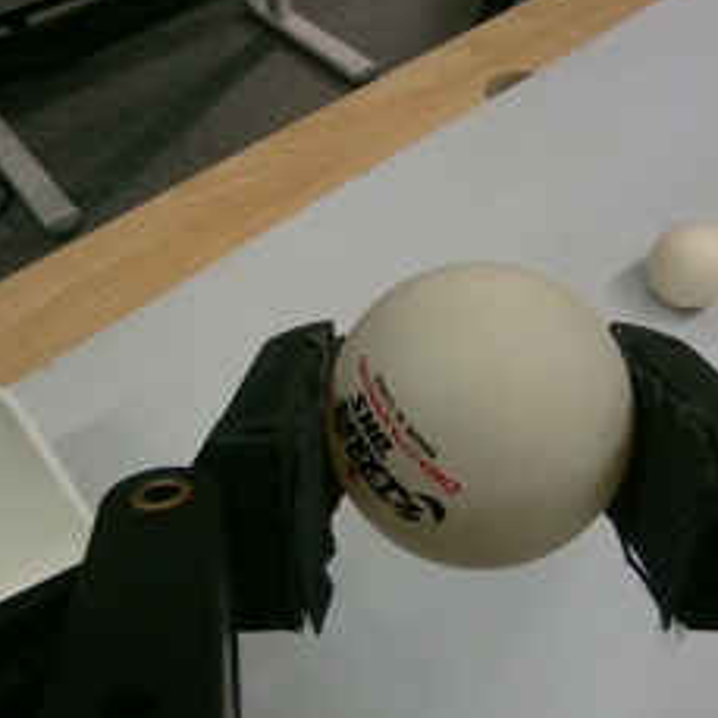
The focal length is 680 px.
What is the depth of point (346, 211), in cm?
37.3
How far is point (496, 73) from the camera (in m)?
0.49
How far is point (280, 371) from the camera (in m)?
0.09
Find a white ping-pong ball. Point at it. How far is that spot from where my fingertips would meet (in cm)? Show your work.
Where the fingertips would meet: at (469, 397), depth ≈ 11.2 cm
White ping-pong ball: at (478, 380), depth ≈ 8.0 cm
Ahead = object depth - fingertip depth = 8.0 - 11.2 = -3.2 cm
Right of the fingertips ≈ -0.2 cm
Down from the fingertips ≈ -0.4 cm
Straight-line distance = √(ahead² + right² + down²) = √((-3.2)² + (-0.2)² + (-0.4)²) = 3.2 cm
